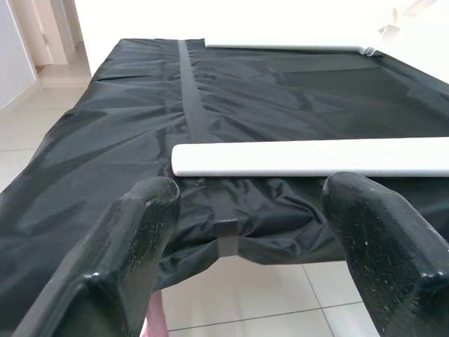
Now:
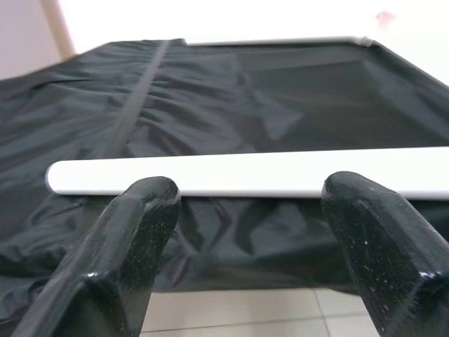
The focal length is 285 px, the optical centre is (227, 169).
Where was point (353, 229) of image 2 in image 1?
on the gripper
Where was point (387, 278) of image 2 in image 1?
on the gripper
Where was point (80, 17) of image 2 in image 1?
[93, 12]
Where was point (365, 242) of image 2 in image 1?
on the gripper
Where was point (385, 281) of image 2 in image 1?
on the gripper
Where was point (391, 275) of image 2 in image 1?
on the gripper
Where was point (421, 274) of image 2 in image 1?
on the gripper
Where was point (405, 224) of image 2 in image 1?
on the gripper
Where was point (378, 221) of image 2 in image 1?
on the gripper
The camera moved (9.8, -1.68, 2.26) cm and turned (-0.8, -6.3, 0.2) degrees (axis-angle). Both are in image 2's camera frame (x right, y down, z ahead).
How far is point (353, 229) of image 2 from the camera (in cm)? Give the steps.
Same point in image 1: it moves with the camera, so can't triangulate
Depth by eye ≈ 7.9 cm
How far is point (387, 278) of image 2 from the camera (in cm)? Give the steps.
Same point in image 1: it moves with the camera, so can't triangulate
Depth by eye ≈ 6.5 cm
